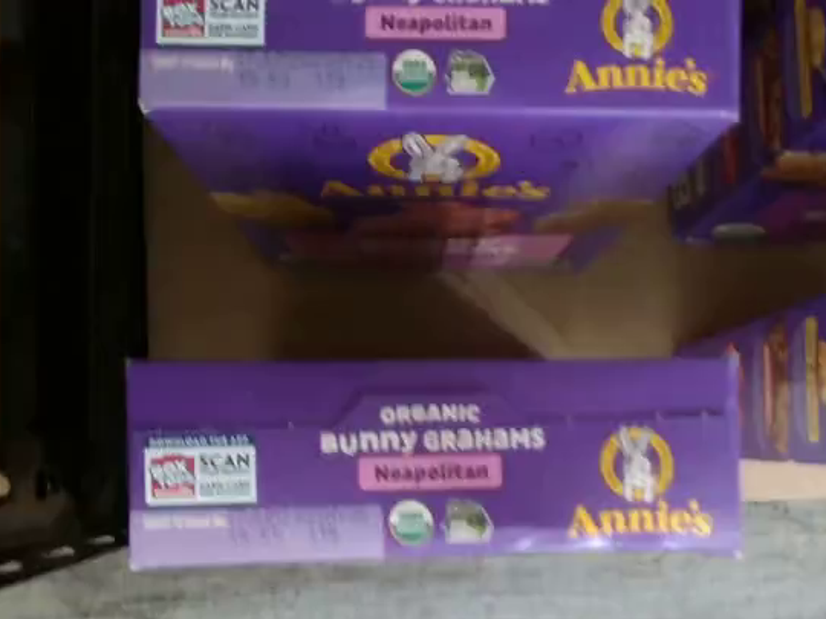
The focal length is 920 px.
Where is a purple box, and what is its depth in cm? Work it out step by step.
Position in the image: (280, 462)
Edges: (130, 466), (737, 455)
Size in pixels = √((737 − 130)² + (466 − 455)²) = 607 px
Real size ≈ 13.4 cm
Distance from the camera = focal length × real size / size in pixels = 920 × 13.4 / 607 = 20.3 cm
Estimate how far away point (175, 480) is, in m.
0.206
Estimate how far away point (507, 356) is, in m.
0.408
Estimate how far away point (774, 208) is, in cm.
34.7
